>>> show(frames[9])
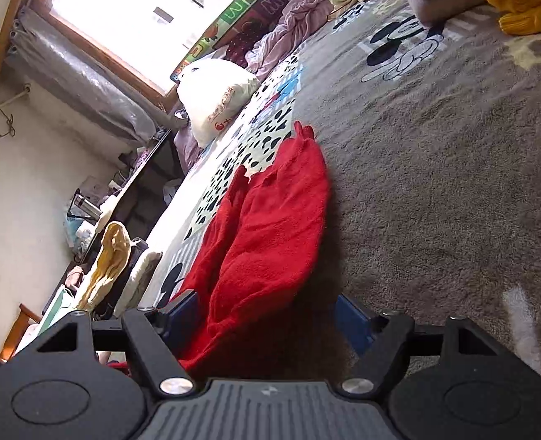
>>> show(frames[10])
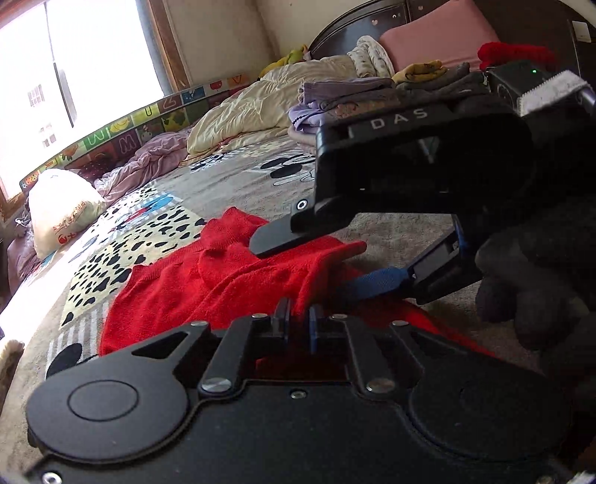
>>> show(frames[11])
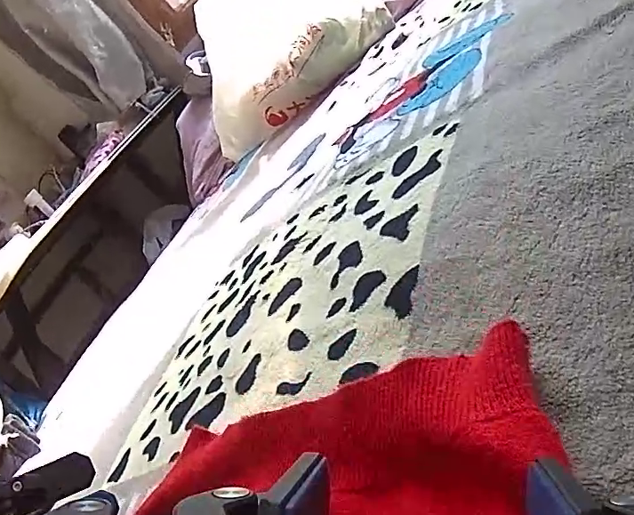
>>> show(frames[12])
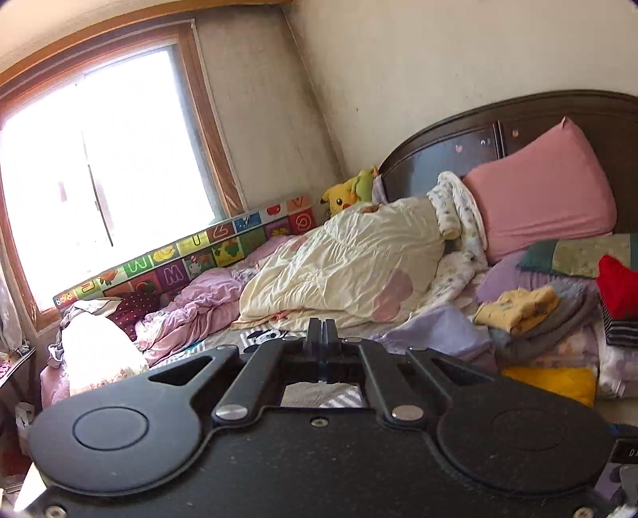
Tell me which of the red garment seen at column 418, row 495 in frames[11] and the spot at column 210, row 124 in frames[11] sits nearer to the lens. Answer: The red garment seen at column 418, row 495 in frames[11].
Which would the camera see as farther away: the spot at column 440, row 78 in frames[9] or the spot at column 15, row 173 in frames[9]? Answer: The spot at column 15, row 173 in frames[9].
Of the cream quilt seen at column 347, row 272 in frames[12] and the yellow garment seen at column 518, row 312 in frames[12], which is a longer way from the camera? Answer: The cream quilt.
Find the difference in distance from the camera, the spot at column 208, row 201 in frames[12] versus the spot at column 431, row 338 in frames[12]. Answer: 1.18 m.
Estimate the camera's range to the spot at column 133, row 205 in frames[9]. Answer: 2.24 m.
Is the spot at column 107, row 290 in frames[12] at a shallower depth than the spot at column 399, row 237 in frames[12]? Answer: No.
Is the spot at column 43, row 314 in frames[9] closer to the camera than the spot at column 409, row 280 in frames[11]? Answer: No.
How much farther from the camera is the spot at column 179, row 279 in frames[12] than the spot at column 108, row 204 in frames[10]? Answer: 0.51 m.
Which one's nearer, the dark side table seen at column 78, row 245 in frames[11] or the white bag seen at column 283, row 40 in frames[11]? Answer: The white bag.
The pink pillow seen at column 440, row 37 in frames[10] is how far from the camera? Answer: 0.75 m.
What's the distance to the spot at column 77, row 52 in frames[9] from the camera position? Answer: 1.60 m.
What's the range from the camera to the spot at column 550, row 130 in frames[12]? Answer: 0.65 m.
